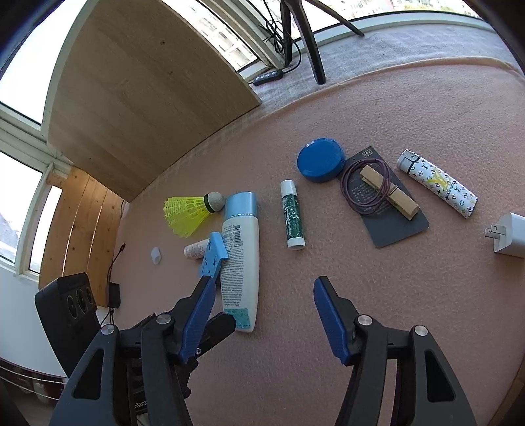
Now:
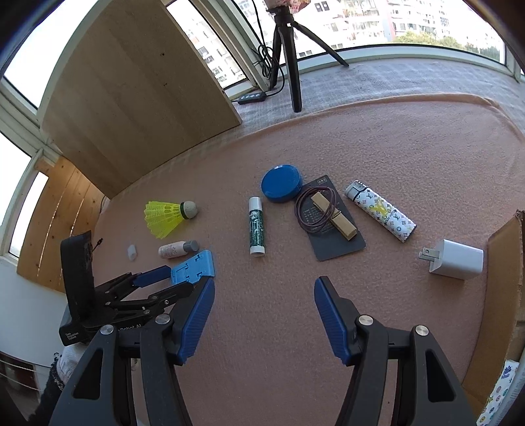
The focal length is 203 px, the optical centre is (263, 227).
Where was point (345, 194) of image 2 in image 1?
[397, 167]
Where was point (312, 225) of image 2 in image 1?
[365, 205]
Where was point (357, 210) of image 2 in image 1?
[413, 183]
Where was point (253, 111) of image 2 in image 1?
[271, 89]
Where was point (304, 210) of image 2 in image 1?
[353, 188]
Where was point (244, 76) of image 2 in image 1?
[256, 57]
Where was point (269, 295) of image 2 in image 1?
hidden
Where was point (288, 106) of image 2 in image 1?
[310, 80]
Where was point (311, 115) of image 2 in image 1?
[338, 85]
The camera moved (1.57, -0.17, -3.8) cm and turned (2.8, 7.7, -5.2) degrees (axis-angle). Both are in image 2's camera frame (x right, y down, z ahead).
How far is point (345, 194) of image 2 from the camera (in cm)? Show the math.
In image 1: (397, 167)
Lens distortion: too large to triangulate
Estimated depth ≈ 20.1 cm
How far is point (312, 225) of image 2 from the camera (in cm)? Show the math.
In image 1: (365, 205)
Lens distortion: too large to triangulate
Estimated depth ≈ 19.6 cm
